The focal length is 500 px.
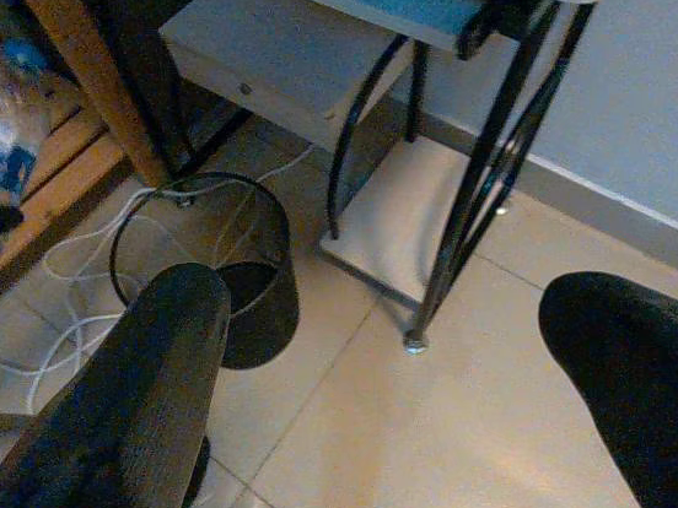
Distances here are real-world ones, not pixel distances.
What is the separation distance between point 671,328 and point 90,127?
1074mm

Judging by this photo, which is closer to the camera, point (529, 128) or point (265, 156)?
point (529, 128)

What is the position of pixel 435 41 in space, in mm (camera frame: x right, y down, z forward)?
(64, -142, 326)

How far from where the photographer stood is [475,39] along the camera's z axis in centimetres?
31.9

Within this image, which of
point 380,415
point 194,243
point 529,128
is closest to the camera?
point 529,128

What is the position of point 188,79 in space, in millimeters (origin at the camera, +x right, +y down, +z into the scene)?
(-253, -295, 838)

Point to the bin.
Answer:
(226, 275)

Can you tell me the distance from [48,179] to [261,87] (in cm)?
49.5

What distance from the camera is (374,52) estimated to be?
699 millimetres

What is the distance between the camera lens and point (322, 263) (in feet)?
3.03

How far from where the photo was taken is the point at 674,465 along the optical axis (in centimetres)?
6.7

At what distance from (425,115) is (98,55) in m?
0.57

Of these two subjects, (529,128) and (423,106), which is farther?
(423,106)

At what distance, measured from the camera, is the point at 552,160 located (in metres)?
0.91

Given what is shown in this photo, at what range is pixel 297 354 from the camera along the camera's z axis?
0.86 meters

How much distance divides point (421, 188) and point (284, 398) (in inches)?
17.27

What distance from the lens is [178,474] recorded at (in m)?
0.08

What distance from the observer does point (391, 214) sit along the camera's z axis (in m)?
0.89
